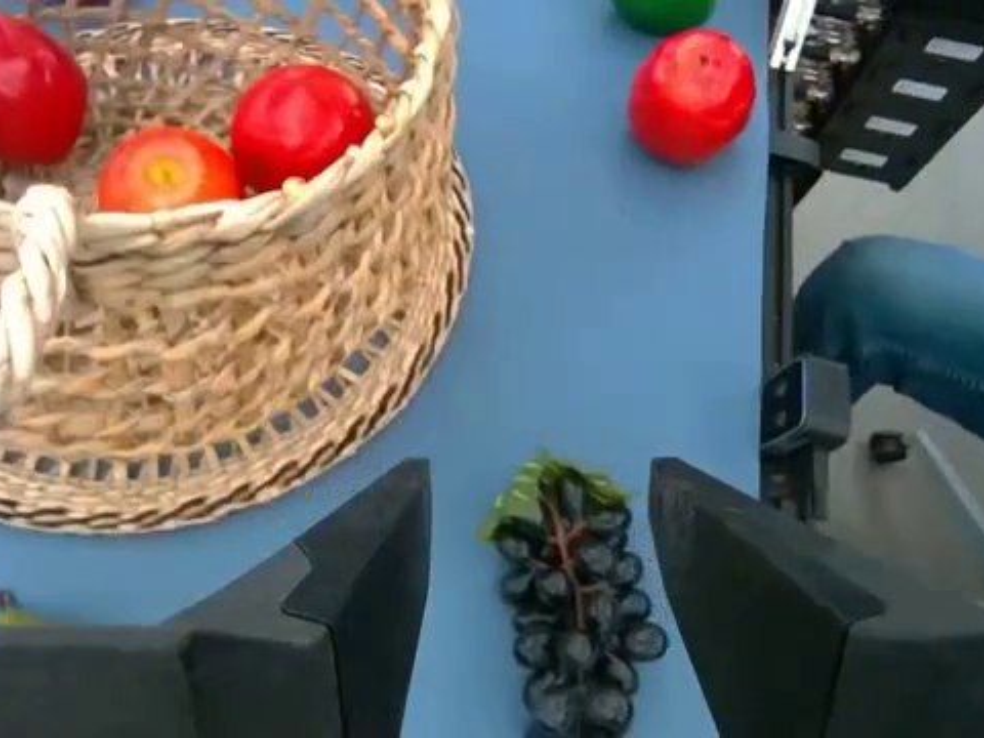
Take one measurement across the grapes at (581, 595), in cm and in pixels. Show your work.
True size ≈ 6.5 cm
Endpoints: (512, 611), (640, 583)
Size in pixels = √((640 − 512)² + (611 − 583)²) = 131 px
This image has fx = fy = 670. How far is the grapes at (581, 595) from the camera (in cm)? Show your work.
Depth = focal length × true size ÷ size in pixels = 670 × 6.5 ÷ 131 = 33.2 cm
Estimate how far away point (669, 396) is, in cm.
39.5
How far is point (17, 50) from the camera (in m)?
0.360
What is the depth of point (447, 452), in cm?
37.3
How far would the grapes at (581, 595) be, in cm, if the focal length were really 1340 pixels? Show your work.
Depth = focal length × true size ÷ size in pixels = 1340 × 6.5 ÷ 131 = 66.5 cm
